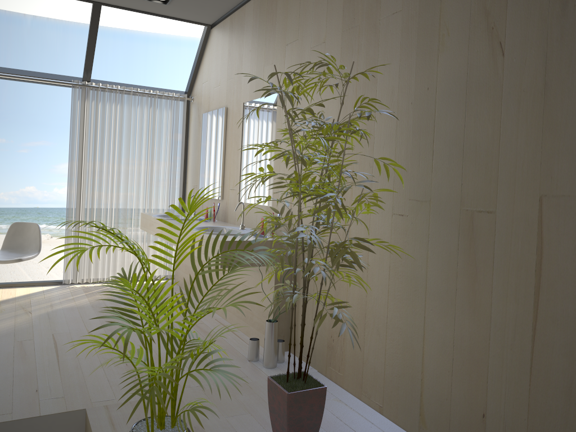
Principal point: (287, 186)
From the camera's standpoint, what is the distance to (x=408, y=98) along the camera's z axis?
2487 mm

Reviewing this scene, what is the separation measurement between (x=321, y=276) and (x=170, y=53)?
13.5m

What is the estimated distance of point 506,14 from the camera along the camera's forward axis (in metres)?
2.00

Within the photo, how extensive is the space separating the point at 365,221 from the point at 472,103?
90cm

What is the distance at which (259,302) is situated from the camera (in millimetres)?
3590

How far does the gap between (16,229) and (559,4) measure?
471cm

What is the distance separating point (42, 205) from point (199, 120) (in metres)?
10.8

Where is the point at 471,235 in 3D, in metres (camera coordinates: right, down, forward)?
(0.78, 0.21, 2.11)

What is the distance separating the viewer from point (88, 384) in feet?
9.03

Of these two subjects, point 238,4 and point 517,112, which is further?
point 238,4

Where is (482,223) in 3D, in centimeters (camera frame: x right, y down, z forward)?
(81, 15, 206)

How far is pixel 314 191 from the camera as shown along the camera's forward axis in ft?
6.90

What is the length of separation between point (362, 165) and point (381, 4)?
34.7 inches

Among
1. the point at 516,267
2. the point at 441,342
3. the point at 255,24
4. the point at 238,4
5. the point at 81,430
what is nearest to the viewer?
the point at 516,267

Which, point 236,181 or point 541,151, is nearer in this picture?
point 541,151

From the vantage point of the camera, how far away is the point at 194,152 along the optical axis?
18.0 ft

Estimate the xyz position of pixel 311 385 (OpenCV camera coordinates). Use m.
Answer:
(0.11, 0.89, 2.22)

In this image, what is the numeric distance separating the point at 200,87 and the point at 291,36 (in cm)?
205

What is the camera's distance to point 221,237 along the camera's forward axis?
11.2ft

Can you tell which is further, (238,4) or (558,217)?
(238,4)

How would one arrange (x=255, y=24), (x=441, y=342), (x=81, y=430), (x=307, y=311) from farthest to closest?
(x=255, y=24) > (x=307, y=311) > (x=81, y=430) > (x=441, y=342)

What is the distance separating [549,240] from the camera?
1796mm

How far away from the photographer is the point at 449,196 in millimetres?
2224
